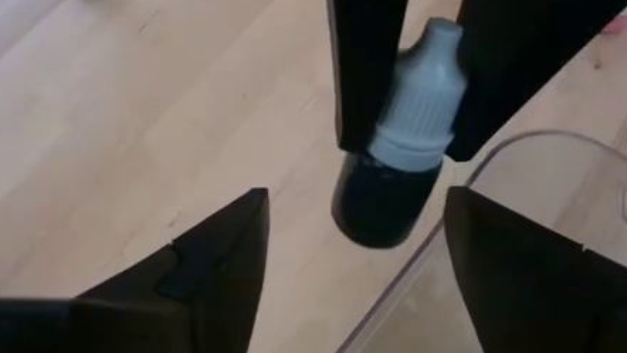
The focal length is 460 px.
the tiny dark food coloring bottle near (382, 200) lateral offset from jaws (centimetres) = right: 0.5
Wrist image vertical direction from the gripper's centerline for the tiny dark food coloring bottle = up
